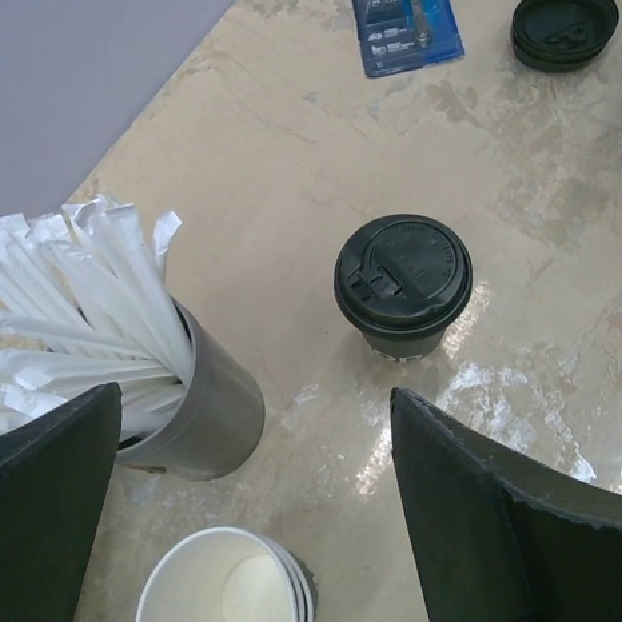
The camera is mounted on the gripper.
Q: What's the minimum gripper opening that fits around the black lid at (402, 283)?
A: The black lid at (402, 283) is approximately 3.4 inches in width.
